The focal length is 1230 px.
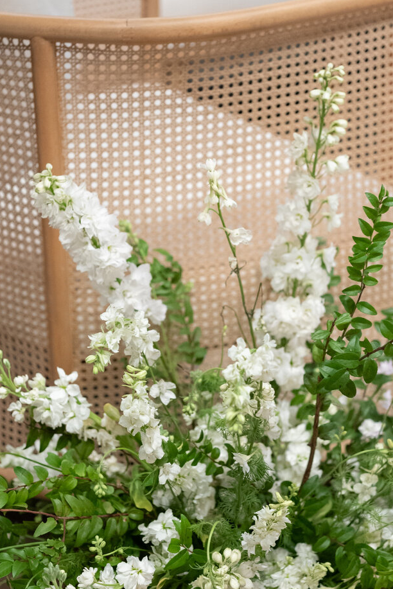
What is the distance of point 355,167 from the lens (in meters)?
1.91

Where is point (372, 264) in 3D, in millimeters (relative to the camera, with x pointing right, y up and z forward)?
(215, 36, 1493)

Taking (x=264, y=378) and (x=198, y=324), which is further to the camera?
(x=198, y=324)

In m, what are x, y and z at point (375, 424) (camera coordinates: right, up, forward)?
(0.25, -0.18, 1.73)

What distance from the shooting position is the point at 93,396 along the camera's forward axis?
1.90 metres

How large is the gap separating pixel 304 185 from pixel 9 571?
0.63 metres

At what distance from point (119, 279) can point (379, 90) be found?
0.57 meters

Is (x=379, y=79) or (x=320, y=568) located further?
(x=379, y=79)

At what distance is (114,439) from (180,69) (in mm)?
532

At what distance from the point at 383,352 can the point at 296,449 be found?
176 mm

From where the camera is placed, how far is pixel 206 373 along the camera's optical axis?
164cm

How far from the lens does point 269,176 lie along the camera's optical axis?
186 centimetres

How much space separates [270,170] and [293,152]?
201 millimetres

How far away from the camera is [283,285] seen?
5.50ft

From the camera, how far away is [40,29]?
1720mm

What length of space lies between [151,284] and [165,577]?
17.4 inches

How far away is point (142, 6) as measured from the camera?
306 cm

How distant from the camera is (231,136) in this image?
1.81m

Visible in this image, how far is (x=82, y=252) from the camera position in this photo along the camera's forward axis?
1551 mm

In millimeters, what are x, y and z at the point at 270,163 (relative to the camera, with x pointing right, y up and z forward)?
(112, 200, 1864)
